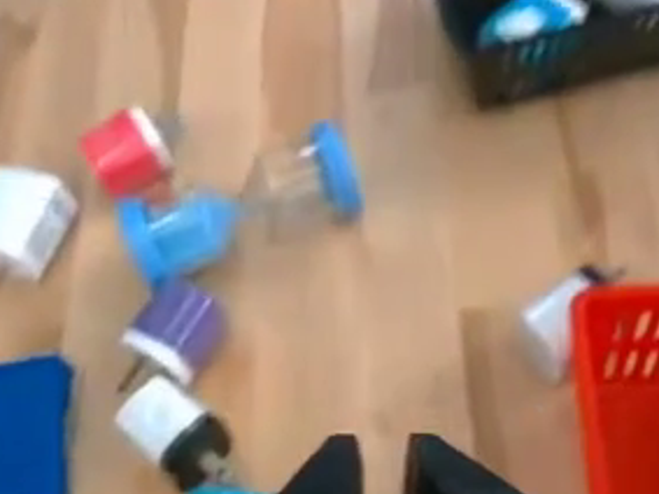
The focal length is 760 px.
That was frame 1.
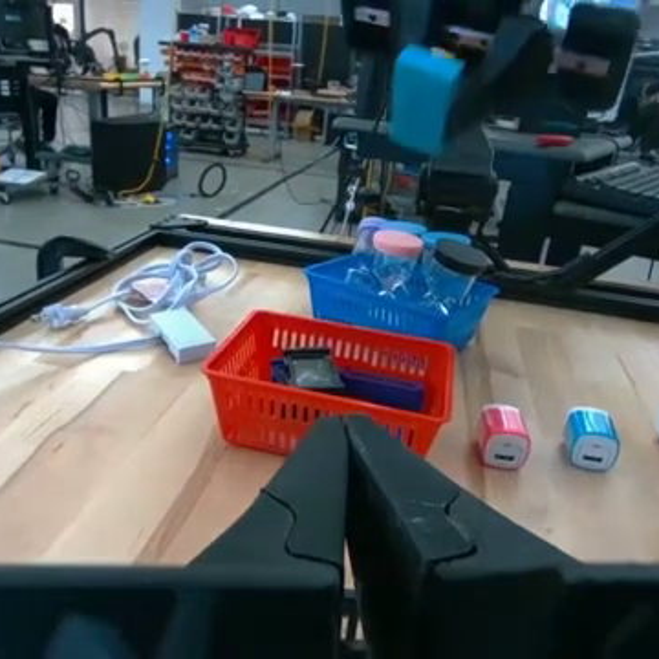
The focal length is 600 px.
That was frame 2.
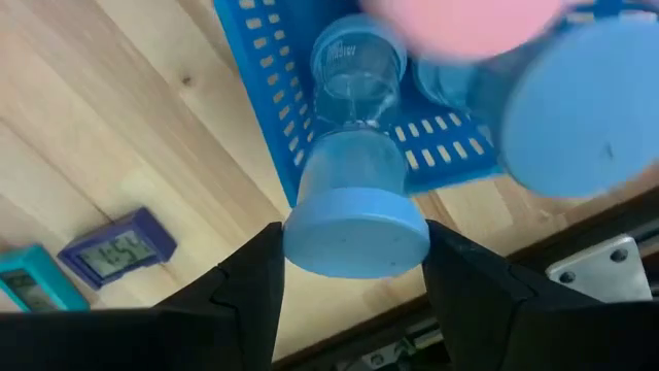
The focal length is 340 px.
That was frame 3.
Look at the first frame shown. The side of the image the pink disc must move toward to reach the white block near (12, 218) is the left.
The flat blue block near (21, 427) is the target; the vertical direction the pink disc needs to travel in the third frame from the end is down.
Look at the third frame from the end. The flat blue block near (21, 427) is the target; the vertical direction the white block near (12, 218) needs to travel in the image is down.
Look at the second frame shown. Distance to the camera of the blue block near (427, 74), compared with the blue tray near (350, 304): closer.
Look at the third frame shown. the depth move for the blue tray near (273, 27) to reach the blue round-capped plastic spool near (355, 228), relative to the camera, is closer
